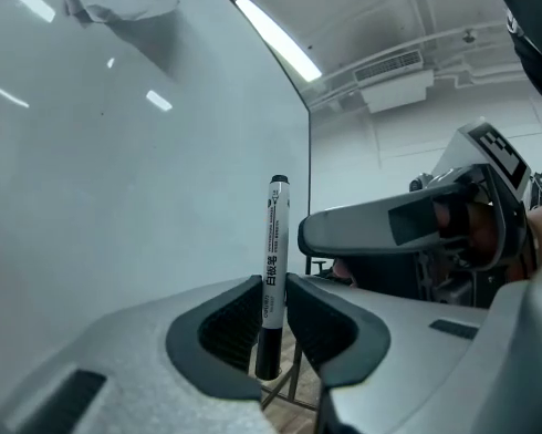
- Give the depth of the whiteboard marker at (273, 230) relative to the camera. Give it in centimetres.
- The camera is 12 centimetres from the whiteboard marker at (273, 230).
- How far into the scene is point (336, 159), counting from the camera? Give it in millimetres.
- I'd estimate 2663 millimetres.
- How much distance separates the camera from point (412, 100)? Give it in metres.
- About 1.63 metres.
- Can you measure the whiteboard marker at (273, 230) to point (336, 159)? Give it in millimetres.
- 2953 millimetres or so.
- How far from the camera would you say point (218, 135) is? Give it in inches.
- Around 11 inches.
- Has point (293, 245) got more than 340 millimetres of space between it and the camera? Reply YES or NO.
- YES
